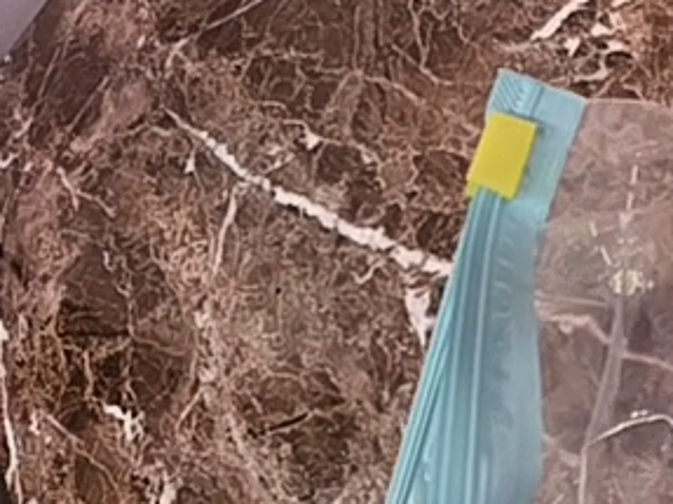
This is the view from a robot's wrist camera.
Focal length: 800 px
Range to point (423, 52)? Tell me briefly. Close to 29.9 centimetres.
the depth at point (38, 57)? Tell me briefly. I'd say 53.5 centimetres.
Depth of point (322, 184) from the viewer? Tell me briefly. It's 30.2 centimetres away.
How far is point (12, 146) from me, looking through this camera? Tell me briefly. Roughly 49.8 centimetres.
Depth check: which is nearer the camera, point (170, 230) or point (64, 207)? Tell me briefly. Should be point (170, 230).
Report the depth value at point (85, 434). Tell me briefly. Looks like 33.1 centimetres.
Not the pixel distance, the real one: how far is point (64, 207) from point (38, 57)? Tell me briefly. I'd say 17.5 centimetres.
